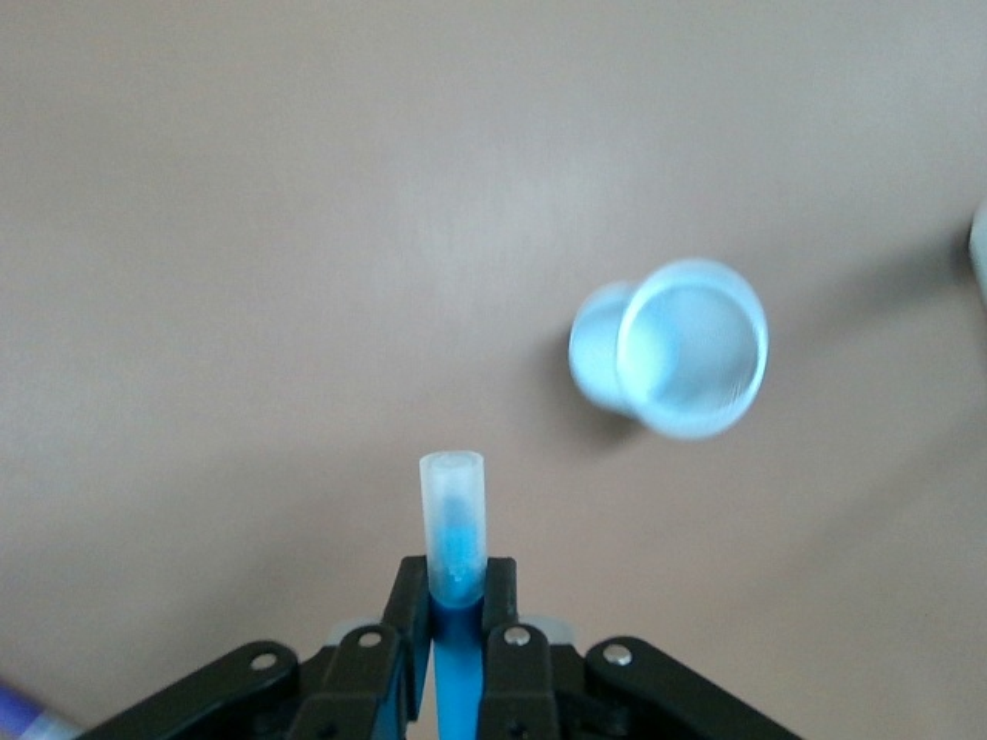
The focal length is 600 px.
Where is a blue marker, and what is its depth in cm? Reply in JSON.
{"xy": [454, 507], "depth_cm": 13.7}
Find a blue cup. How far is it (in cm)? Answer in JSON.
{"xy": [666, 350], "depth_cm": 40.4}
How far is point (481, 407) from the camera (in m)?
0.397
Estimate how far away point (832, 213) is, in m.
0.440
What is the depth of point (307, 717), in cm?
8.8
